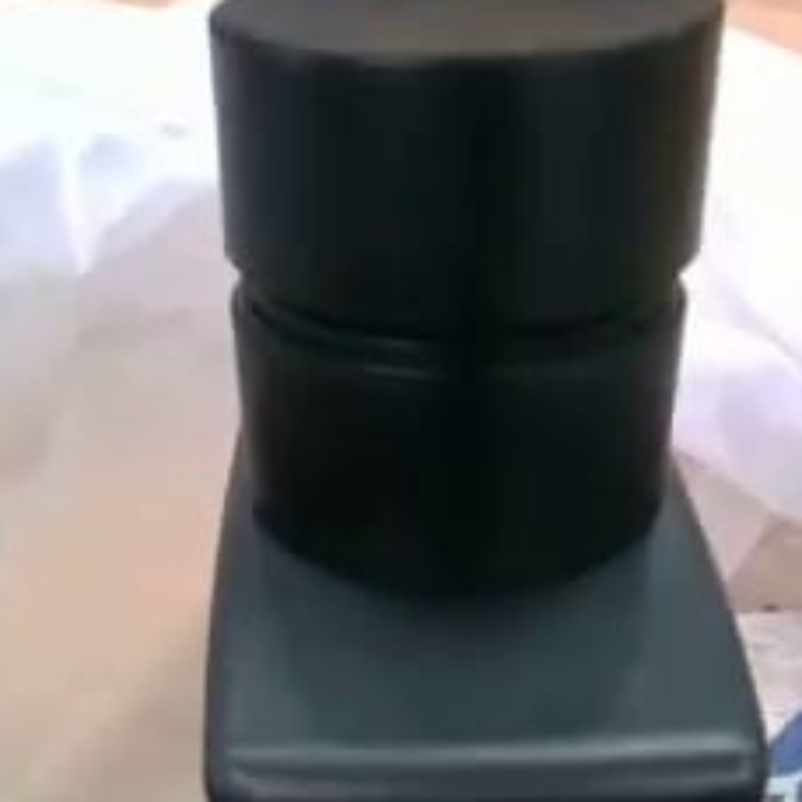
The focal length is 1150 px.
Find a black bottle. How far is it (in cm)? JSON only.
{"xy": [485, 719], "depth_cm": 6.4}
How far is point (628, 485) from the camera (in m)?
0.072
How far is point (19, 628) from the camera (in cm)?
17.7
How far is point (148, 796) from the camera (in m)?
0.189
